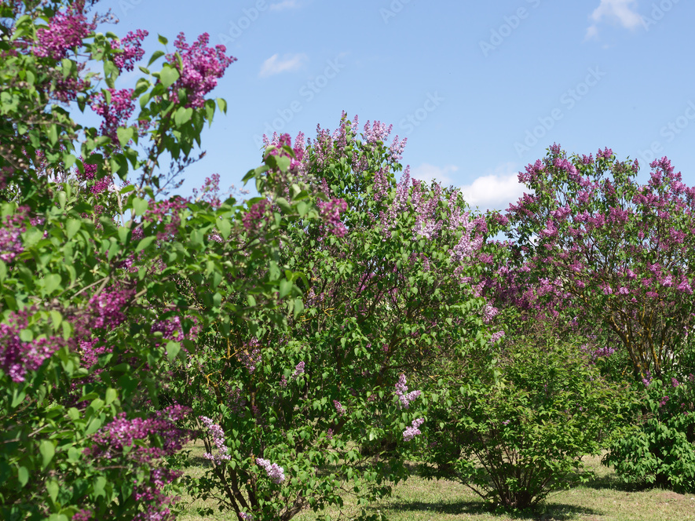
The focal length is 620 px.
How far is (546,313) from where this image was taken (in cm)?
1675

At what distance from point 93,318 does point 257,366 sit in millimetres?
3681

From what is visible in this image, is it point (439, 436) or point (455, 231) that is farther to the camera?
point (439, 436)

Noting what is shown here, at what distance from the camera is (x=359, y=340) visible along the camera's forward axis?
7.02 m

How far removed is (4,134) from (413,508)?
43.4ft

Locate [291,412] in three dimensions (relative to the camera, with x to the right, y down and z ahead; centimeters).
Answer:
(-69, 187, 768)

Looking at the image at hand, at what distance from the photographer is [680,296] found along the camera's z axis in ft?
48.5

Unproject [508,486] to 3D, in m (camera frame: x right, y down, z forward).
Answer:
(3.51, 4.95, 13.61)

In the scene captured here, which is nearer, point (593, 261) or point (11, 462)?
point (11, 462)

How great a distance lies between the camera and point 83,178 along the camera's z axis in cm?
497

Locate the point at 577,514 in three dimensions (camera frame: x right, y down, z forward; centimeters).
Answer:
(495, 546, 1342)

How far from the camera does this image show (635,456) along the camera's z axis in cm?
1532

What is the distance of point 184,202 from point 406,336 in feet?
15.2

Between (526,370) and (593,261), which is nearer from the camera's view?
(526,370)

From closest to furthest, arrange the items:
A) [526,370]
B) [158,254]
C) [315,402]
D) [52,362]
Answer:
1. [52,362]
2. [158,254]
3. [315,402]
4. [526,370]

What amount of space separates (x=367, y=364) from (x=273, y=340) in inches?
46.1

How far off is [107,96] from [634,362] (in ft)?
50.8

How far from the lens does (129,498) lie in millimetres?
3774

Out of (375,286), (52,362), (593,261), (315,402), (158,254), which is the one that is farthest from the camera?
(593,261)

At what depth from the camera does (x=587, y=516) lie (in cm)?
1320

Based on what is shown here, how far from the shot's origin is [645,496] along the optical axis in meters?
15.0

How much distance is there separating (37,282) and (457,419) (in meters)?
10.1

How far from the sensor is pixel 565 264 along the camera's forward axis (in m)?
15.9
